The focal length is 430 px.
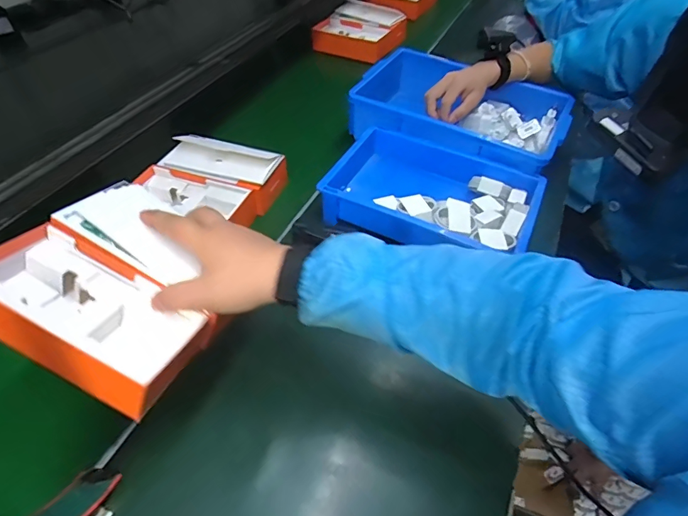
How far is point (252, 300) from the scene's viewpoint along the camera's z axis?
39.8 centimetres

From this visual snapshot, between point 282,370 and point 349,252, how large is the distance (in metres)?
0.18

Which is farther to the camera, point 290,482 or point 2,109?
point 2,109

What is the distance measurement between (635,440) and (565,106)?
2.486 ft

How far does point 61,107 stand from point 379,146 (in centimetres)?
112.5

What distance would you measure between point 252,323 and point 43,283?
207 mm

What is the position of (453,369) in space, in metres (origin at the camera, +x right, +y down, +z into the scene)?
(0.097, 0.099, 0.385)

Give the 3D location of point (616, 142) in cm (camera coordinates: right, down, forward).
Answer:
(30.2, -12.8, 48.2)

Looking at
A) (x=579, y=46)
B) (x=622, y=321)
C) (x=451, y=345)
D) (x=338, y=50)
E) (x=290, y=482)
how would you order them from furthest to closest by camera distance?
(x=338, y=50) > (x=579, y=46) > (x=290, y=482) > (x=451, y=345) > (x=622, y=321)

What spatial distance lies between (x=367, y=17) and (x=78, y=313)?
3.647 feet

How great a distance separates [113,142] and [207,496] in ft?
2.35

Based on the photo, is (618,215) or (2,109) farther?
(2,109)

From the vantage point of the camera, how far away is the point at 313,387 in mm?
498

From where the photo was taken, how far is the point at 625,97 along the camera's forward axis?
2.674ft

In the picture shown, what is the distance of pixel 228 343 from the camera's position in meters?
0.48

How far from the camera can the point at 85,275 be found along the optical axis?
1.369ft

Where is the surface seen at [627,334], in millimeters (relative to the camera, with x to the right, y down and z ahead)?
(178, 48, 273)

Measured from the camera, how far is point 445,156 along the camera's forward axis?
2.506 ft

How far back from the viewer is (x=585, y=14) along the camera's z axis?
1.14 metres

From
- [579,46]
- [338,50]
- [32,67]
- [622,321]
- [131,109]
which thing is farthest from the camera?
[32,67]

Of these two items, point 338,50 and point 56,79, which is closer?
point 338,50

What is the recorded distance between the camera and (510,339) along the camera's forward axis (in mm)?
347

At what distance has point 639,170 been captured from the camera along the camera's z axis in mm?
459
